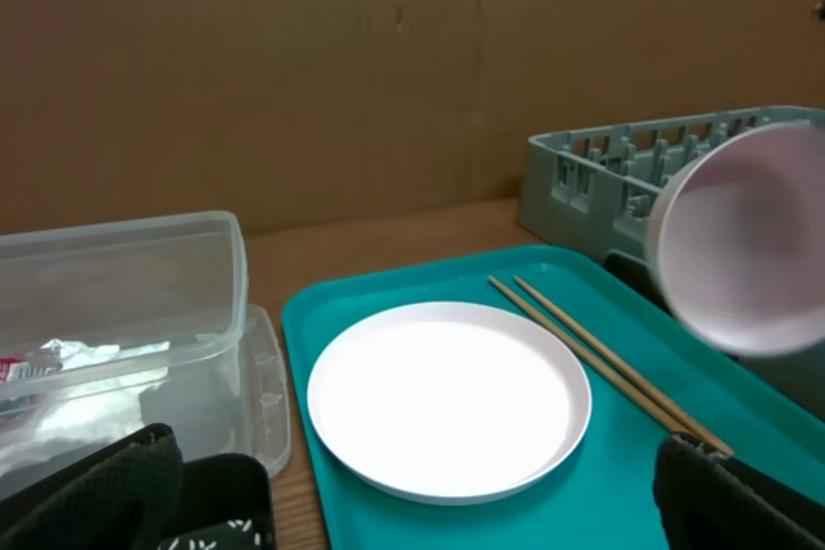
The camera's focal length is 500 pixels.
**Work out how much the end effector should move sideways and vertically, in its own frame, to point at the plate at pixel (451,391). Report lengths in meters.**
0.022 m to the right, 0.154 m down

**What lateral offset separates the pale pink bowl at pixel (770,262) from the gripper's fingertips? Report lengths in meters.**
0.214 m to the right

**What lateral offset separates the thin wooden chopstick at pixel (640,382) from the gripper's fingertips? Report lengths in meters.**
0.158 m to the right

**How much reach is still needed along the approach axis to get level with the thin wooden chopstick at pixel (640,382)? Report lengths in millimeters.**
~214 mm

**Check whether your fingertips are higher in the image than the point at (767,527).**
yes

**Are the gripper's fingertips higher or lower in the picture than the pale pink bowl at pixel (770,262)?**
lower

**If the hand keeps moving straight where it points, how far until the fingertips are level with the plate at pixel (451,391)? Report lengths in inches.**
~8.2 in

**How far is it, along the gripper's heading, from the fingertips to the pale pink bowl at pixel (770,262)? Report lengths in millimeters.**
~203 mm

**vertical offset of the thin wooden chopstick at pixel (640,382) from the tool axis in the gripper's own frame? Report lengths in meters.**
0.152 m down

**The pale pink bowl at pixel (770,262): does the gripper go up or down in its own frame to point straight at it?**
down

